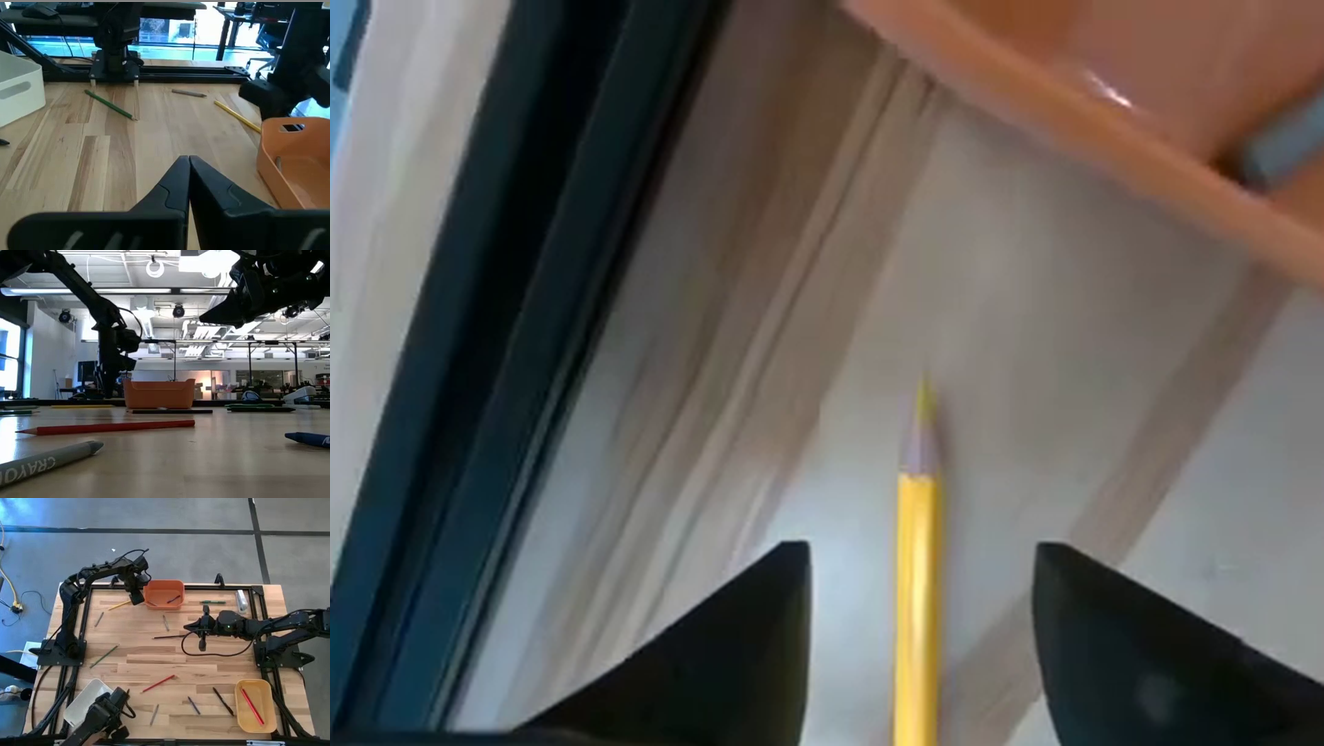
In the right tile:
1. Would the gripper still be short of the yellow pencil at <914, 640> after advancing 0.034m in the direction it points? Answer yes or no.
No
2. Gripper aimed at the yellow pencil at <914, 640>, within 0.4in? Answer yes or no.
No
